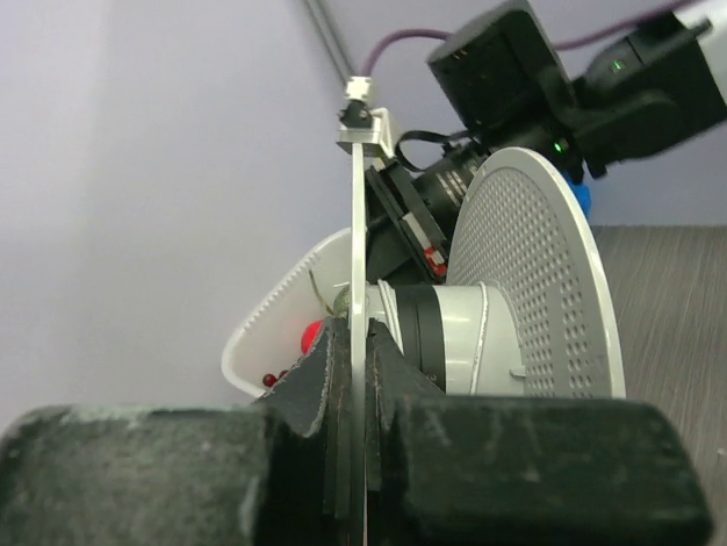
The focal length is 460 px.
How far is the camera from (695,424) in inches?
17.91

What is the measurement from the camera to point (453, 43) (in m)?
0.285

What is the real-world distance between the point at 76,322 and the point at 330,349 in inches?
24.11

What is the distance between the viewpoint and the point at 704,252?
2.011ft

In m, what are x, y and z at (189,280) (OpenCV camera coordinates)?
(-0.270, 0.012, 0.708)

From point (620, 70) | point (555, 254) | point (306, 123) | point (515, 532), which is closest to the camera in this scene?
point (515, 532)

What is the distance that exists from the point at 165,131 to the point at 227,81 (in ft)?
0.453

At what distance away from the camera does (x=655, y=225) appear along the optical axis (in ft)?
2.273

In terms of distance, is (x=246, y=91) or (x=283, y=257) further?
(x=283, y=257)

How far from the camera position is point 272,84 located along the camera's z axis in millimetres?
790

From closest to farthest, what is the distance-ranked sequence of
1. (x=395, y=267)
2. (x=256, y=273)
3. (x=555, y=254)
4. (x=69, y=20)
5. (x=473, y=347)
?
1. (x=555, y=254)
2. (x=473, y=347)
3. (x=395, y=267)
4. (x=69, y=20)
5. (x=256, y=273)

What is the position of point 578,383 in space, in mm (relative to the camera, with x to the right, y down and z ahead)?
(61, 31, 128)

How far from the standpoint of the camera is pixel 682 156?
0.644 m

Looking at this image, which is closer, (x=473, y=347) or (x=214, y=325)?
(x=473, y=347)

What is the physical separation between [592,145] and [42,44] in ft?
2.069

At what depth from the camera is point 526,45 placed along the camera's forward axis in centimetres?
27.2

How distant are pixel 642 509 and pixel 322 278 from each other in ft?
2.517

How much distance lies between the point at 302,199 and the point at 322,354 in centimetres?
77.0

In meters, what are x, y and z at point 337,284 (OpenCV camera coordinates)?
(-0.046, 0.019, 0.805)

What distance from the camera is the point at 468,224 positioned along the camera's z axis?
232mm

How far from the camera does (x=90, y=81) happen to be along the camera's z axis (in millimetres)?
591

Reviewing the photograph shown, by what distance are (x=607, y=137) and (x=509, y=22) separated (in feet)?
0.297
